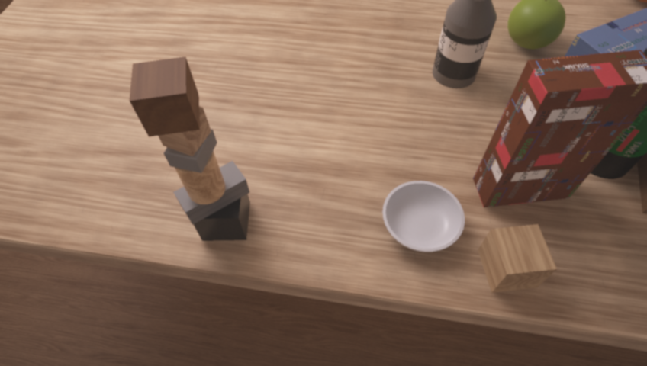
- Please tell me the depth of the cube at pixel (165,96) as seen from the camera.
A. 19.5cm B. 28.8cm C. 62.9cm D. 42.6cm
- B.
- Using depth, how far is the bowl at pixel (423,216) from the box at pixel (561,126)?
A. 22.9cm B. 15.6cm
- B.
- I want to know how far point (223,55) is from the camera.
A. 266.2cm B. 61.6cm C. 128.1cm
- B.
